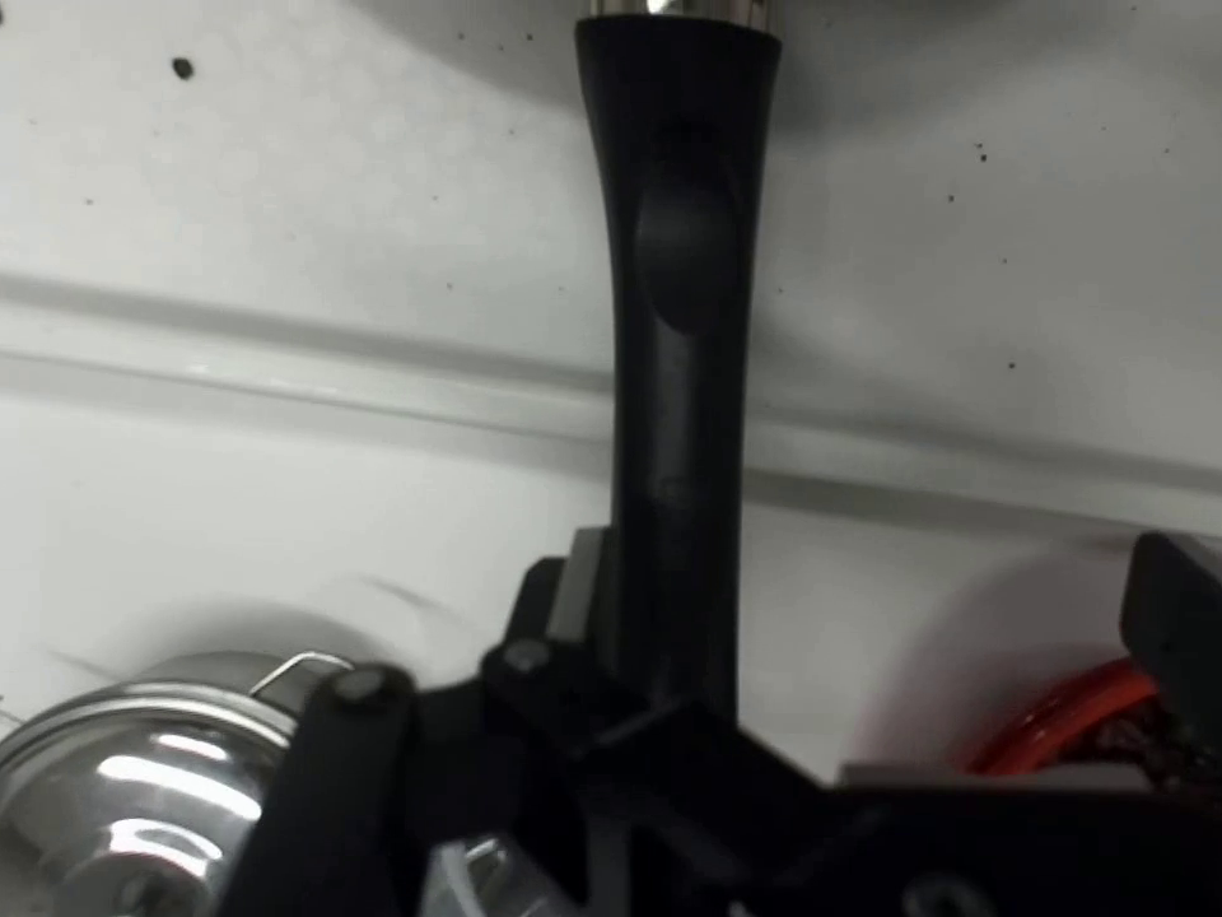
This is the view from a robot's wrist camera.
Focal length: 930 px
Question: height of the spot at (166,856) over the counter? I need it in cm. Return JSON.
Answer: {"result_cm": 5.2}

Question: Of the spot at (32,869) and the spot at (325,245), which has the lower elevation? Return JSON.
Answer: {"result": "spot at (325,245)"}

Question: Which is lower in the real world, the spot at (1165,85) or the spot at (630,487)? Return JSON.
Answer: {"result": "spot at (1165,85)"}

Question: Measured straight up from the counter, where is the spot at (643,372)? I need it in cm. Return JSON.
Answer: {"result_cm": 7.1}

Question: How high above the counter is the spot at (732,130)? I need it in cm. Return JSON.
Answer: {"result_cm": 5.9}

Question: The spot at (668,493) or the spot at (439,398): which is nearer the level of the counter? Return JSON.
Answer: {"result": "spot at (439,398)"}

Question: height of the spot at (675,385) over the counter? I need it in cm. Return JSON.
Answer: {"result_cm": 7.3}

